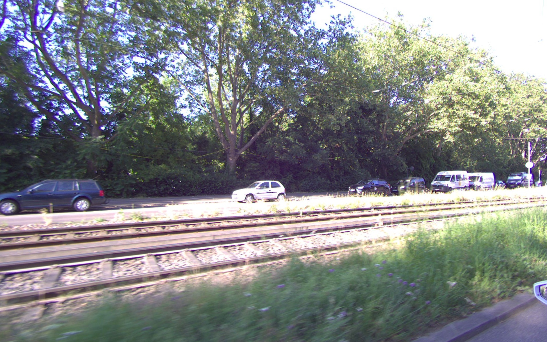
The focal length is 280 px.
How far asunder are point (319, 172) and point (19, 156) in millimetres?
23963

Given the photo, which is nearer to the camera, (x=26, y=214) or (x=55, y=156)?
(x=26, y=214)

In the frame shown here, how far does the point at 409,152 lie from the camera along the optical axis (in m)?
37.4

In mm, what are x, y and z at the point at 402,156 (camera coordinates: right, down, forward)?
(15830, -1941, 34847)

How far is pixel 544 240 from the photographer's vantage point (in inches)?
199

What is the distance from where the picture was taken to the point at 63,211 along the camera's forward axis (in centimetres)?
1188

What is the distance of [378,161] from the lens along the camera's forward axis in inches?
1329

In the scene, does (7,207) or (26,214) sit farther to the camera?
(7,207)

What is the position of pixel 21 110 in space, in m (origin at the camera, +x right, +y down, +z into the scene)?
(-15.14, -3.58, 16.70)

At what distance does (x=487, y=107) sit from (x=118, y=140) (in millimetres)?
33799

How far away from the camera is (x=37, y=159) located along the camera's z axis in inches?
647

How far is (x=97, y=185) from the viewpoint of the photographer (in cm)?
1346

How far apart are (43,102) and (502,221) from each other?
2384 centimetres

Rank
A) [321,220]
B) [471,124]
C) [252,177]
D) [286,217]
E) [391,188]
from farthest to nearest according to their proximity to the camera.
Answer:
[471,124], [391,188], [252,177], [286,217], [321,220]

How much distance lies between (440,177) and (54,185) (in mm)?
34704

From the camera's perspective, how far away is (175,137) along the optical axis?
2173 cm

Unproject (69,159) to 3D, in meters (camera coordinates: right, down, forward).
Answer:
(-13.06, -0.82, 17.74)

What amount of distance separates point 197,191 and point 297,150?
30.1ft

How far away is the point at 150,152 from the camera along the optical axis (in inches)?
821

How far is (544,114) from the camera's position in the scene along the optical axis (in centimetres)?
5129

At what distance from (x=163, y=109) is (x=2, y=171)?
9.34 metres

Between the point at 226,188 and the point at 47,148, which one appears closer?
the point at 47,148

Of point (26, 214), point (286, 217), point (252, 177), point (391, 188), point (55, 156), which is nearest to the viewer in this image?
point (286, 217)
